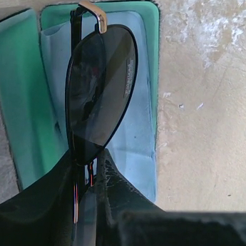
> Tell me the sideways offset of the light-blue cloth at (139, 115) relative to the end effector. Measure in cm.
right: 3.1
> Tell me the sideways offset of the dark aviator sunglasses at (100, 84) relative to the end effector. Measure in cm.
right: 0.7
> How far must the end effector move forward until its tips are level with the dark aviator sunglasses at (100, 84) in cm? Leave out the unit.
1.2
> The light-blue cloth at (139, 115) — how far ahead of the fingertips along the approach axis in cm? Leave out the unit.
3.7
